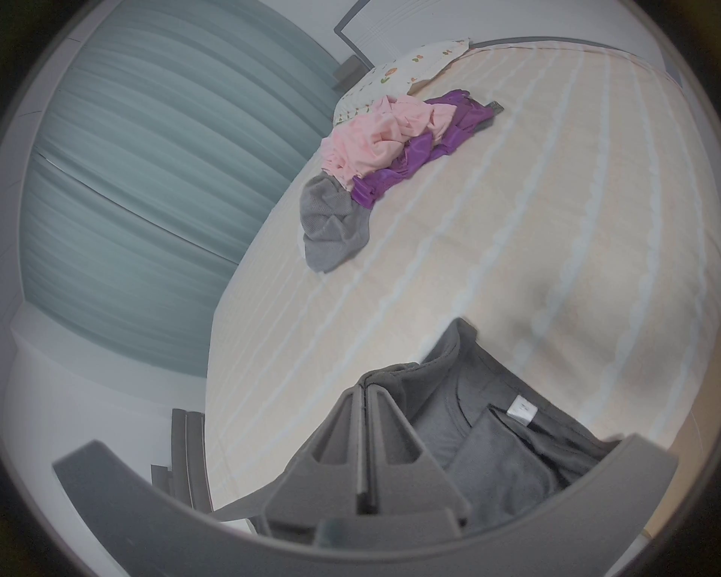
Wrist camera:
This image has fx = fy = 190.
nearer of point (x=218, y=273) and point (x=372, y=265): point (x=372, y=265)
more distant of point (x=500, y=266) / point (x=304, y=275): point (x=304, y=275)
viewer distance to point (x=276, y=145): 1087 mm
